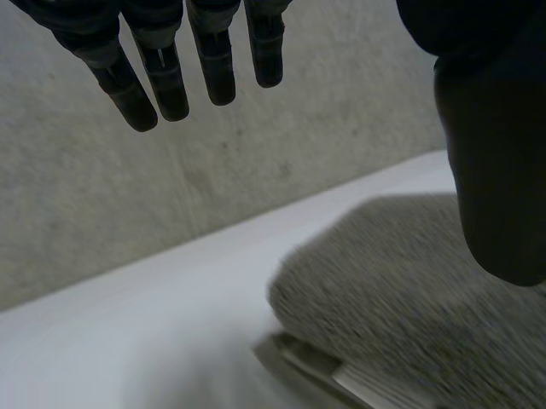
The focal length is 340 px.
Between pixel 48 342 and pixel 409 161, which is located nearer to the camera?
pixel 48 342

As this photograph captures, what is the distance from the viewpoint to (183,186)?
1.985 feet

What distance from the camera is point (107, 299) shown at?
43.8cm

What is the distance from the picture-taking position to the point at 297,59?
0.69 metres

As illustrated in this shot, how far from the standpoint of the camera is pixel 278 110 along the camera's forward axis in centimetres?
67.7

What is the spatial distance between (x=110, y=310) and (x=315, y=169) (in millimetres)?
481

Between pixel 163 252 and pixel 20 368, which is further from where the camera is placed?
pixel 163 252

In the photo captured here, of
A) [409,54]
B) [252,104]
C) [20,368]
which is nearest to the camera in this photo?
[20,368]

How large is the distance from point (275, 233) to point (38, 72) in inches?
16.98

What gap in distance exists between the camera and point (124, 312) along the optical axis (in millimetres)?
385

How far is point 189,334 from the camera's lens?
1.019 ft

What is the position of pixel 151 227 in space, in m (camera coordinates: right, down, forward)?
(-0.214, 0.035, 0.585)

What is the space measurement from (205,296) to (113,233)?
0.27m

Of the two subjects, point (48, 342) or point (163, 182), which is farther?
point (163, 182)

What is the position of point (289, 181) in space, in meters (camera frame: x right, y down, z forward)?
(0.033, -0.055, 0.701)

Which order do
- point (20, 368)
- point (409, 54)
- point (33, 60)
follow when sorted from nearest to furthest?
point (20, 368) → point (33, 60) → point (409, 54)

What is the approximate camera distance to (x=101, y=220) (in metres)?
0.55

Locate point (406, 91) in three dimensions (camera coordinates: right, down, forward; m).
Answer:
(0.330, -0.289, 0.830)

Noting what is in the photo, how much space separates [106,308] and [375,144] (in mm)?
656

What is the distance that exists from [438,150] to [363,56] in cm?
33.2

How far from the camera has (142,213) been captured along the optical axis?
57.7 centimetres

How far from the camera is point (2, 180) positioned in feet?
1.59

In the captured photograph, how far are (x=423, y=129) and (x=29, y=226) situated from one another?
874 mm
